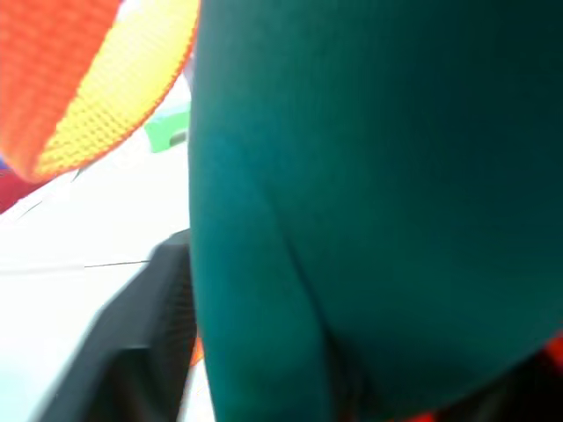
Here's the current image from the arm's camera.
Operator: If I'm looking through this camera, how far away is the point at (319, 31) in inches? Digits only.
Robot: 1.9
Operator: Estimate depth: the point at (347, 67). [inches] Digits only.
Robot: 1.9
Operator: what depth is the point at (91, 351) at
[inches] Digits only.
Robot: 2.4
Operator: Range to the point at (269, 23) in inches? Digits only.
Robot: 2.0
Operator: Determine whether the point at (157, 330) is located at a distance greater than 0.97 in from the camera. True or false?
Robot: true
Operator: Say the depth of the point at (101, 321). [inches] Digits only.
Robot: 2.5
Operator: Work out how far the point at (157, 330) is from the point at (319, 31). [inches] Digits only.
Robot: 2.2
